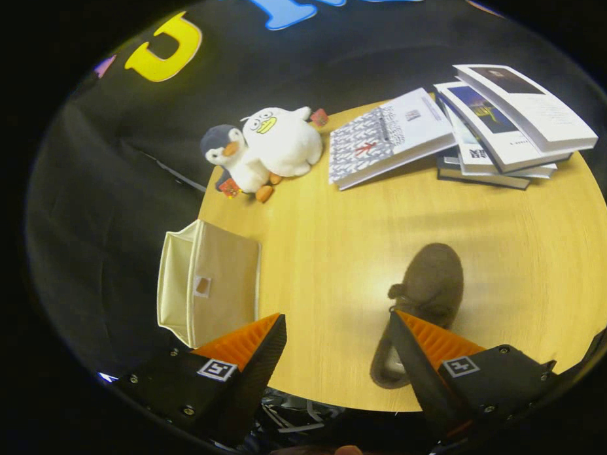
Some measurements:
- Please report the distance between the lens and the cream fabric storage box at (x=210, y=284). Answer in mm. No need to be exact. Write numbers in words.
- three hundred forty-nine millimetres
- Report the point-to-point distance between the brown suede shoe at (x=426, y=291) and the round wooden table at (x=521, y=252). Answer in mm. No need to be exact. Write numbers in words.
- one hundred eighty-four millimetres
- Looking at this photo, what's the depth of the small penguin at (x=233, y=161)? Answer in mm. No need to be exact. Write numbers in words.
- four hundred fifty millimetres
- What is the distance between the surface at (x=447, y=134) and the cream fabric storage box at (x=210, y=284), measured point to point? Answer in mm. No need to be exact. Write numbers in words.
- four hundred seventy-six millimetres
- How far is the small penguin at (x=233, y=161) to the white duck at (x=282, y=142)? Answer in mm. No need to be exact. Write numbers in words.
- one hundred twenty-four millimetres
- What's the depth of the round wooden table at (x=521, y=252) in this frame? Answer in mm. No need to be exact. Write numbers in words.
- one hundred ninety-one millimetres
- Looking at this photo, is the white duck at (x=282, y=142) or the open book at (x=387, y=137) farther from where the picture was taken?
- the white duck
